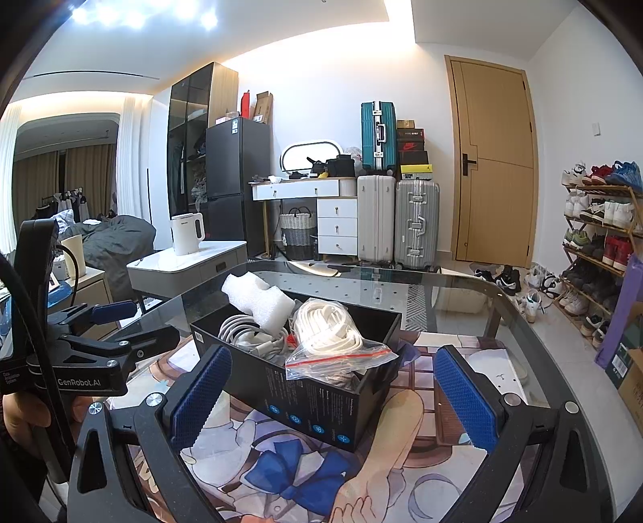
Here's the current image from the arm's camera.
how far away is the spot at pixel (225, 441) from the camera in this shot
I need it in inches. 6 inches.
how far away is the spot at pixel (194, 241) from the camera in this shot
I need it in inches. 49 inches.
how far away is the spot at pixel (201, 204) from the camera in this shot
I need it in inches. 93 inches.
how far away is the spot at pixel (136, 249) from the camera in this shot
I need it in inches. 55 inches.
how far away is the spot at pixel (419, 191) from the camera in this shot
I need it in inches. 66 inches.
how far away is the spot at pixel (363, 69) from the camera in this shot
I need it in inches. 71 inches.
